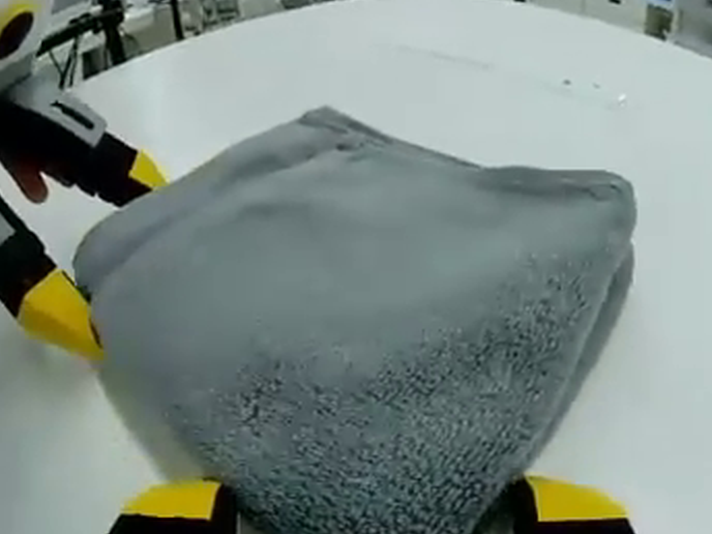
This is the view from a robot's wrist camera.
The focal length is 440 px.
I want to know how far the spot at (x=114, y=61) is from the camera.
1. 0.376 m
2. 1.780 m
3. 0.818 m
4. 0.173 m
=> 3
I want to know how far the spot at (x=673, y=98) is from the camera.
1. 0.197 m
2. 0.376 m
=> 2
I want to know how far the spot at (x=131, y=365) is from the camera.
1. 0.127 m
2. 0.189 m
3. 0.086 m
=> 1
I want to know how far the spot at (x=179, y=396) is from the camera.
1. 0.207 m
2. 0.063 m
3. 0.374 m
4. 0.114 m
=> 4
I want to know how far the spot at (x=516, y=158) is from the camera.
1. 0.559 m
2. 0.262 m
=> 2
